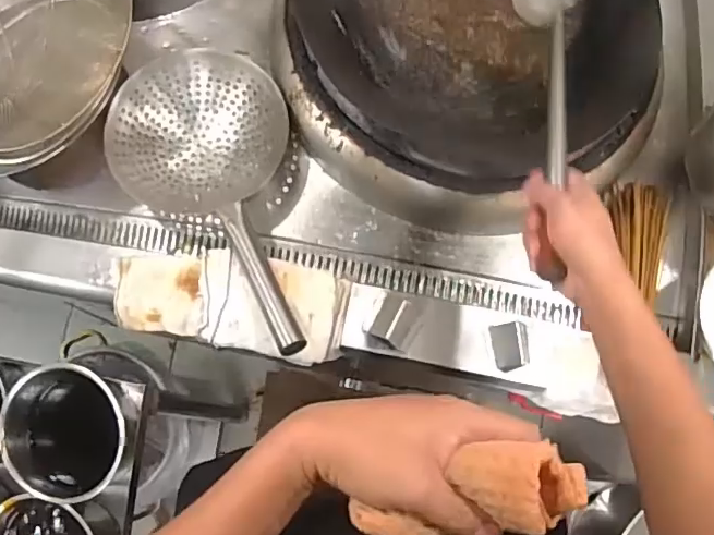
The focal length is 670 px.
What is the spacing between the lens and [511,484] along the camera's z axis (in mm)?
343

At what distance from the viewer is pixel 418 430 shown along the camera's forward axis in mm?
370

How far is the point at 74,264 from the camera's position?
2.870 feet

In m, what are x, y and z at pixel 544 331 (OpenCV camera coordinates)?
(0.235, 0.077, 0.817)

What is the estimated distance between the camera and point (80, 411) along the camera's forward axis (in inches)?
32.52

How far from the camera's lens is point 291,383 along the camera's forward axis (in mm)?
1604

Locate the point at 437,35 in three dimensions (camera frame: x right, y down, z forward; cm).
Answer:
(10.4, -29.7, 82.0)

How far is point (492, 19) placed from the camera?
32.82 inches

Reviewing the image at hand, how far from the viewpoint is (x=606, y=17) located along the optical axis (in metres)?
0.782

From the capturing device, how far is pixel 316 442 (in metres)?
0.367

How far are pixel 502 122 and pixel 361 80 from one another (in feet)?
0.584

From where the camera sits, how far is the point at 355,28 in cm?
77.7

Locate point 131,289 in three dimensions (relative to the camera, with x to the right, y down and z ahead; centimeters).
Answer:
(-28.1, 2.5, 80.9)
